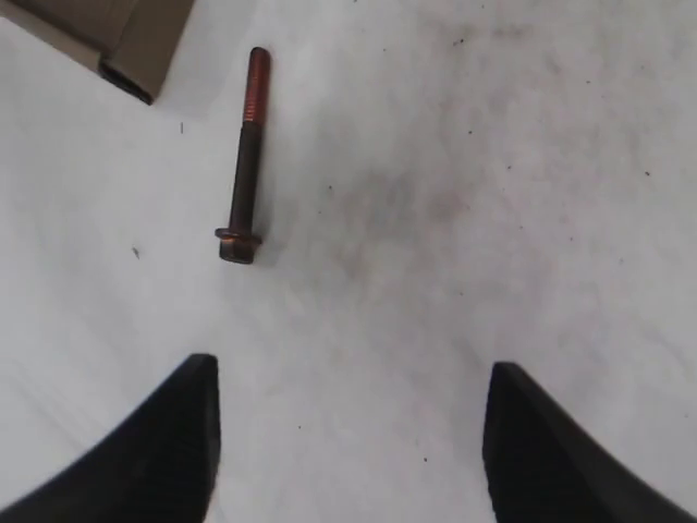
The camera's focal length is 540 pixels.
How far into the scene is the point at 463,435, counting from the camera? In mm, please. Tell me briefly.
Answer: From where the picture was taken, the point at 463,435 is about 228 mm away.
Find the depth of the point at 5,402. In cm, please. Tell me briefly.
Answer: The camera is separated from the point at 5,402 by 26.4 cm.
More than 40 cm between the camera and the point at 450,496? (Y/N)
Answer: N
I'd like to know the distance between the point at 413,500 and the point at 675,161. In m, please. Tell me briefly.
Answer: The 3D distance between the point at 413,500 and the point at 675,161 comes to 0.181 m.
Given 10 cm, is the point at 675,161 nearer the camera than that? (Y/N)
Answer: N
